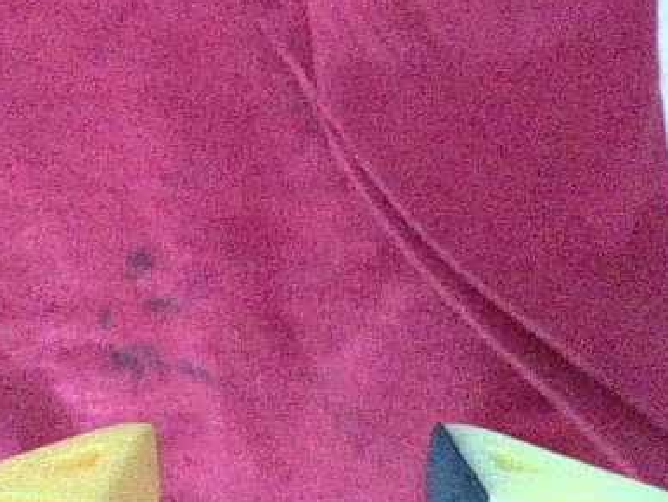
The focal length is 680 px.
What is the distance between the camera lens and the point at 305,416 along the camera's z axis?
0.163 metres

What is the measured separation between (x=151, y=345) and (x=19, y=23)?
7.7cm

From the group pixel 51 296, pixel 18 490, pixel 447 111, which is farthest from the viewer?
pixel 51 296

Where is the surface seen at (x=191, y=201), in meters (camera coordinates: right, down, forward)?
(-0.031, -0.011, 0.147)

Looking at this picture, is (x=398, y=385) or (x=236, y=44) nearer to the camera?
(x=236, y=44)

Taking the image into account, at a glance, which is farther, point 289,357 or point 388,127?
point 289,357

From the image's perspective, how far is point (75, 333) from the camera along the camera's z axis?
0.159 meters

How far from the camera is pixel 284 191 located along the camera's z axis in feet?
0.477

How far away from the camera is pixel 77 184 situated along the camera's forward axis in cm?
14.7

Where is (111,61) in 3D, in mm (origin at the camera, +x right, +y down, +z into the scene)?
(-47, -40, 138)

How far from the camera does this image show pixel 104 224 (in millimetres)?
150

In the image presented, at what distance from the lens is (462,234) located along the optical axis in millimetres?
133

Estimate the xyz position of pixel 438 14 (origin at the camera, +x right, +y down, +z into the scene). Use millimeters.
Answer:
(20, -46, 133)

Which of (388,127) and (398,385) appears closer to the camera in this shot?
(388,127)

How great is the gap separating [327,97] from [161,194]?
0.042m

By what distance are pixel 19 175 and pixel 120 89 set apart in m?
0.031

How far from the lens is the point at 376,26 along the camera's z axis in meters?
0.134

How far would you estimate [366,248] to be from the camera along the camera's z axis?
0.149m

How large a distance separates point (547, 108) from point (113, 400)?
4.68 inches

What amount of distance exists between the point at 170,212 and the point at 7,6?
55 millimetres

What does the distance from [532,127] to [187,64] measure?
0.070 metres

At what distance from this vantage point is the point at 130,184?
0.146 m

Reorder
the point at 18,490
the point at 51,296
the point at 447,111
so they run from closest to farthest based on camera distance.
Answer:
the point at 18,490
the point at 447,111
the point at 51,296
